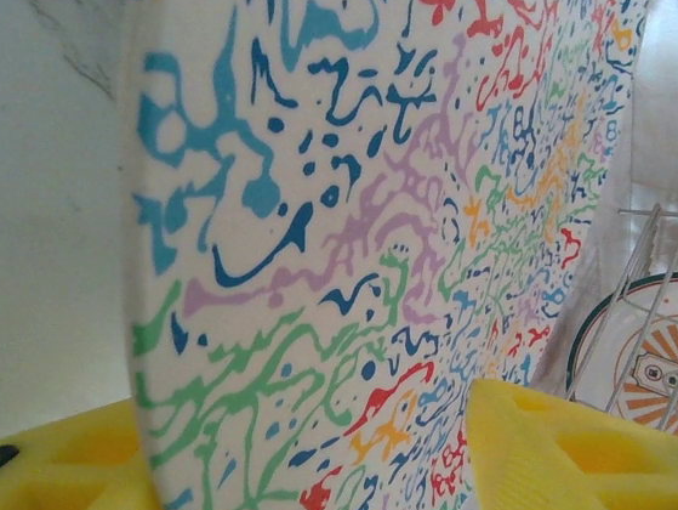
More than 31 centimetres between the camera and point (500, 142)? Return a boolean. false
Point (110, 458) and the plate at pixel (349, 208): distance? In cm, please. About 5.5 centimetres apart.
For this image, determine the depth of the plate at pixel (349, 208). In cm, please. The camera is 8.4 centimetres from the plate at pixel (349, 208).
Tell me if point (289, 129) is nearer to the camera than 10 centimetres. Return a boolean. true
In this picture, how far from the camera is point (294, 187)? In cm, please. 6.9 centimetres or so.
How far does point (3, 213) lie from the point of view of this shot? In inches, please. That's 2.9 inches.
